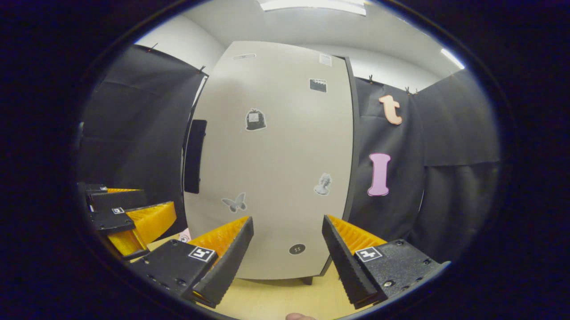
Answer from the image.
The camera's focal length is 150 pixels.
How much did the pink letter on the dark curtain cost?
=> The photo can't show what the pink letter cost.
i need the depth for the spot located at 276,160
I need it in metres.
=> Around 0.233 m.
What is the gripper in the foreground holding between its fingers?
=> Nothing
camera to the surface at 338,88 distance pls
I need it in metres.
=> Around 0.258 m.
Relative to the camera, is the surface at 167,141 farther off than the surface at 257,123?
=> Yes.
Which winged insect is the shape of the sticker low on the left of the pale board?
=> Butterfly
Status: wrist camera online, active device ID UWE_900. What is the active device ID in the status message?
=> UWE_900
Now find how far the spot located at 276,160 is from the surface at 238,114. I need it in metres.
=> Around 0.110 m.
